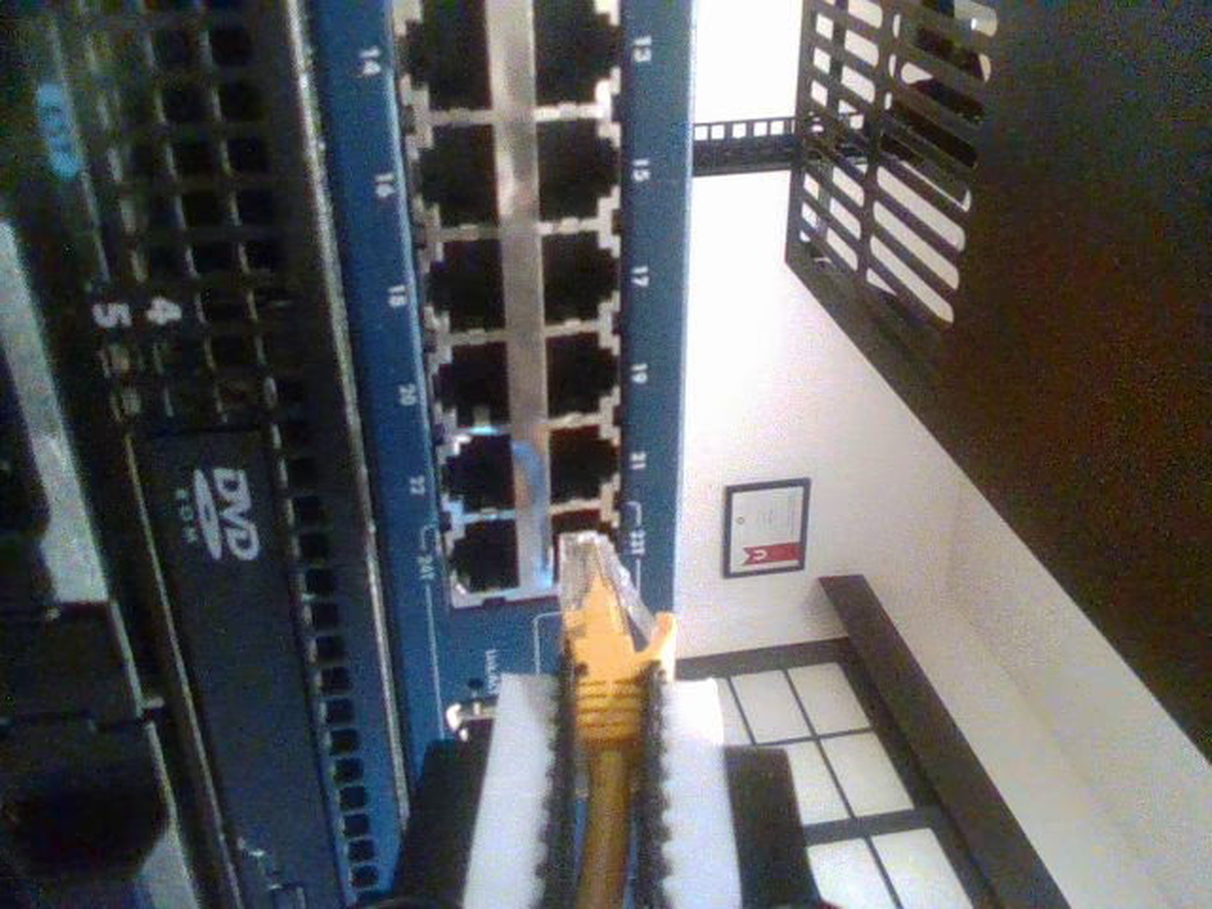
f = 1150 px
Given the framed notice at (764, 512) and the small square port at (582, 370), the object that is smaller in reality is the small square port.
To reach the small square port at (582, 370), the framed notice at (764, 512) would have to move horizontally in the image, toward the left.
Sliding the small square port at (582, 370) over to the framed notice at (764, 512) would move it in the image in this vertical direction: down.
toward the framed notice at (764, 512), the camera-relative depth direction for the small square port at (582, 370): farther
